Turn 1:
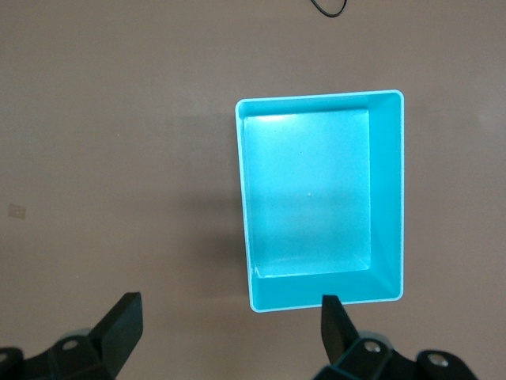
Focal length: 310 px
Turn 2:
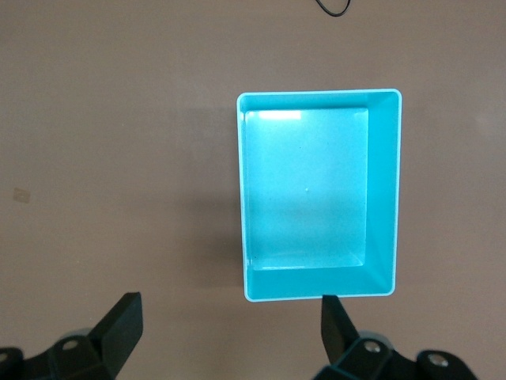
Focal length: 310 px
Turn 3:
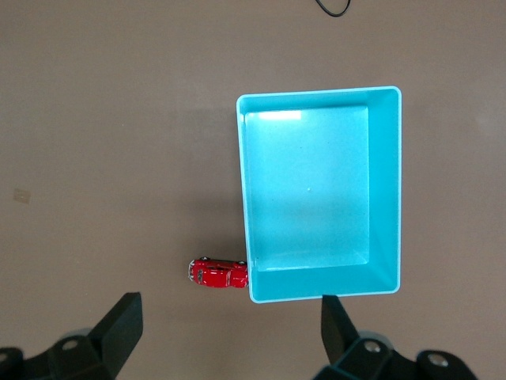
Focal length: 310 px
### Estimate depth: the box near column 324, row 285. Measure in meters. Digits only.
0.517

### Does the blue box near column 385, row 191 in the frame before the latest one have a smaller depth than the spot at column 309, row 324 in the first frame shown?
Yes

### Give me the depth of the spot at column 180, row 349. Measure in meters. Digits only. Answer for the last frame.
0.597

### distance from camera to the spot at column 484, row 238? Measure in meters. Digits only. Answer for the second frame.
0.580

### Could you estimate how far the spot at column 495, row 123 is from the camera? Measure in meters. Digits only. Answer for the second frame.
0.551

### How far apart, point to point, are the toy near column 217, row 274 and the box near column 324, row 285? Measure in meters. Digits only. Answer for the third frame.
0.186

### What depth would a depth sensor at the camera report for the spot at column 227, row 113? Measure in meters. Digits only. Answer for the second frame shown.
0.540

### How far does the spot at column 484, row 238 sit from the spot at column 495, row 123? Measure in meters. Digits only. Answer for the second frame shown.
0.215

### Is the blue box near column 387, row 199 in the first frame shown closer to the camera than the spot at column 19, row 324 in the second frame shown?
Yes

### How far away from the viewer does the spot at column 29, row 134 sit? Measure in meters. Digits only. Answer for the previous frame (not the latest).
0.538

